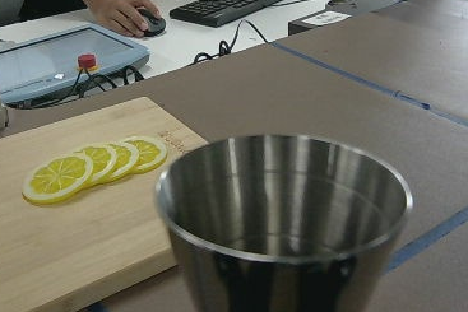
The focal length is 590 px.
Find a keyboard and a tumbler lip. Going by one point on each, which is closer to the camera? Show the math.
Keyboard: at (218, 9), depth ≈ 127.2 cm
Tumbler lip: at (329, 257), depth ≈ 12.4 cm
Depths: 12.4 < 127.2
Closer: tumbler lip
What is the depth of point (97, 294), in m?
0.384
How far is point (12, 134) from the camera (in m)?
0.587
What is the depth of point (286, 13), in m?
1.281
